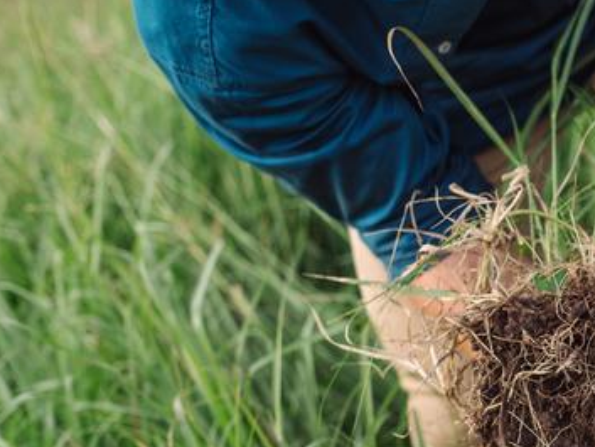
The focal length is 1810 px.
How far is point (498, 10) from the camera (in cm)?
158.2
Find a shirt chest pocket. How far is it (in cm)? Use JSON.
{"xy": [447, 12], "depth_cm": 148.9}
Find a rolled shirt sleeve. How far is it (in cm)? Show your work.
Position in the image: (349, 156)
Edges: (177, 78), (464, 206)
Apparent size = √((464 - 177)² + (206 - 78)²) = 314 px
Actual size ≈ 26.1 cm
Depth = focal length · actual size / apparent size = 1810 · 26.1 / 314 = 150.4 cm
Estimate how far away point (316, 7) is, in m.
1.48
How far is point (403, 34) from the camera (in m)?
1.50
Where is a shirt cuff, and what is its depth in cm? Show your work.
Position in the image: (427, 216)
Edges: (380, 258), (479, 171)
Apparent size = √((479 - 380)² + (258 - 171)²) = 132 px
Actual size ≈ 11.3 cm
Depth = focal length · actual size / apparent size = 1810 · 11.3 / 132 = 154.9 cm
